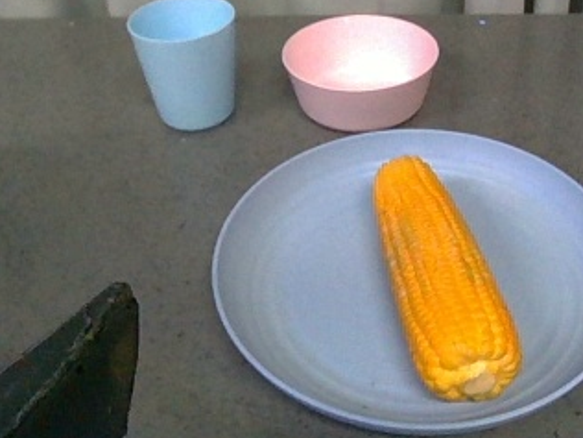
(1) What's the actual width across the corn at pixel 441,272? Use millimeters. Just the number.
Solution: 48
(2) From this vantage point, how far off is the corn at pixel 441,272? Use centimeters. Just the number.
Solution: 35.6
